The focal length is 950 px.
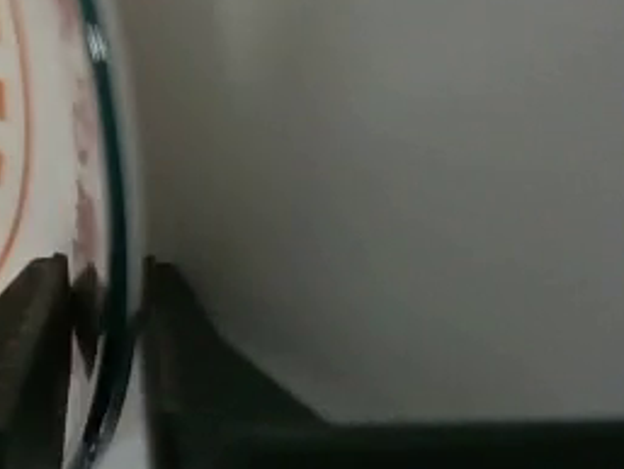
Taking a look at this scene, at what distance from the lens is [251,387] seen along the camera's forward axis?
0.305 feet

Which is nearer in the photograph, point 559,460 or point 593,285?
point 559,460

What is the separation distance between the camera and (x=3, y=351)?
0.326 ft

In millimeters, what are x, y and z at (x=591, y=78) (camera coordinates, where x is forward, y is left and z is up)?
(90, -25, 14)

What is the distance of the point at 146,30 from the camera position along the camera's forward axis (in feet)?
0.397

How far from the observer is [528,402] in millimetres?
108

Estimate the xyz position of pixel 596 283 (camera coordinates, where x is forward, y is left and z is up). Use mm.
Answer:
(98, -27, -4)

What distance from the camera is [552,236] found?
0.323 ft

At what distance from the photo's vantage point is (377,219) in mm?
110

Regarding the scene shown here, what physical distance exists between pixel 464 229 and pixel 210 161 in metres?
0.035

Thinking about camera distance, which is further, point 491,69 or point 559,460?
point 491,69

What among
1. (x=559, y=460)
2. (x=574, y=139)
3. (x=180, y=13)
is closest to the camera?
(x=559, y=460)

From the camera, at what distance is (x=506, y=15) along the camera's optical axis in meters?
0.093

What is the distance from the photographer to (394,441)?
0.036m

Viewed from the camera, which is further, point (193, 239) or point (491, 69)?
point (193, 239)

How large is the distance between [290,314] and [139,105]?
0.034m

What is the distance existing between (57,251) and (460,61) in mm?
78

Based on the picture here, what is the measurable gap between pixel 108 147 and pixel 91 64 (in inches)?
0.45

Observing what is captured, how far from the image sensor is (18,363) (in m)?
0.097

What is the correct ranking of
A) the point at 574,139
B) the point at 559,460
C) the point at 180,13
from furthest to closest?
the point at 180,13
the point at 574,139
the point at 559,460

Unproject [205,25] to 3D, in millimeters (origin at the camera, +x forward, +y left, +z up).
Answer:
(114, 13, 25)

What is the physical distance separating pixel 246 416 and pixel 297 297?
0.037 m
